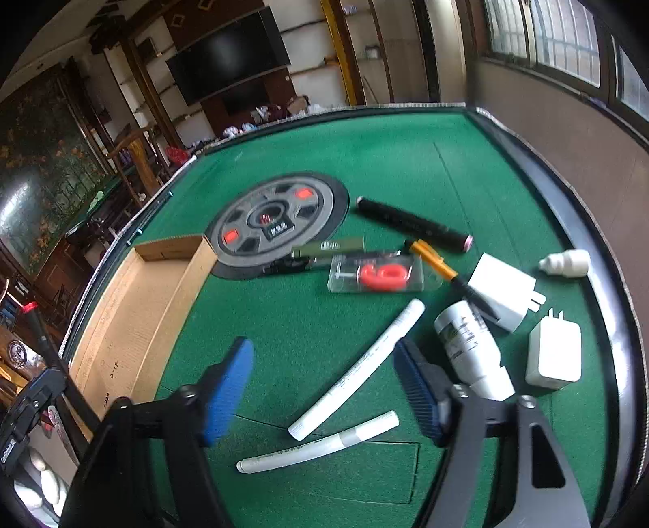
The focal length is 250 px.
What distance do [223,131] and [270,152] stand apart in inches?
97.87

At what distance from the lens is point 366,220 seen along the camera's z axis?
288 mm

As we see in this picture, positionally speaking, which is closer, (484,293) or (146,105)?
(484,293)

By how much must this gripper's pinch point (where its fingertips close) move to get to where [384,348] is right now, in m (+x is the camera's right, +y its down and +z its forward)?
(0.045, 0.020, 0.050)

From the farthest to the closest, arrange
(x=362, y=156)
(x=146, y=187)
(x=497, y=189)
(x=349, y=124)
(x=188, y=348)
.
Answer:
1. (x=146, y=187)
2. (x=349, y=124)
3. (x=362, y=156)
4. (x=497, y=189)
5. (x=188, y=348)

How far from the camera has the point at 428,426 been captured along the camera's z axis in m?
0.064

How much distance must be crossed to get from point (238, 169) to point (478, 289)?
522mm

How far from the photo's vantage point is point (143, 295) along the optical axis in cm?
31.0

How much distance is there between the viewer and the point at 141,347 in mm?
246

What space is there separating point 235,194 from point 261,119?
2268 mm

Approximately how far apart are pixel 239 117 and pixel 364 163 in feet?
8.392

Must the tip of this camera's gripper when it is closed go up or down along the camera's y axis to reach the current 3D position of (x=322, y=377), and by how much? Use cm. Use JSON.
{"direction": "down", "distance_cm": 4.6}

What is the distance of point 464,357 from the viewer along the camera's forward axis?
139 mm

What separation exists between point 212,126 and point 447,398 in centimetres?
311.5

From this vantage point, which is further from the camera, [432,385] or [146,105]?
[146,105]

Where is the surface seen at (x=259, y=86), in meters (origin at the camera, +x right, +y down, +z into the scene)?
(-0.632, -1.859, 1.906)

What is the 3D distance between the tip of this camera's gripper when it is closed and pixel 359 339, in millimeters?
78

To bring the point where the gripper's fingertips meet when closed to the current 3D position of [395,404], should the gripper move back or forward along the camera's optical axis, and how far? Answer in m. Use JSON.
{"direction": "forward", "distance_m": 0.030}

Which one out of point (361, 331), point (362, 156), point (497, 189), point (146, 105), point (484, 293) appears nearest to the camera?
point (484, 293)

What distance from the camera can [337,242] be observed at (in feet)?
0.848

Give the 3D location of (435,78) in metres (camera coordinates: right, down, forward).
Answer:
(0.854, -1.491, 1.322)

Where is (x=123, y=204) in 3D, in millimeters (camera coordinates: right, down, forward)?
(-1519, -523, 1387)

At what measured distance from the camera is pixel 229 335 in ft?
0.768

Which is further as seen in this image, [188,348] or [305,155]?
[305,155]

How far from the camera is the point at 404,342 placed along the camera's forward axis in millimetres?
99

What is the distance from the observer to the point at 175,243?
0.315 meters

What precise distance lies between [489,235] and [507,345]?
0.128 metres
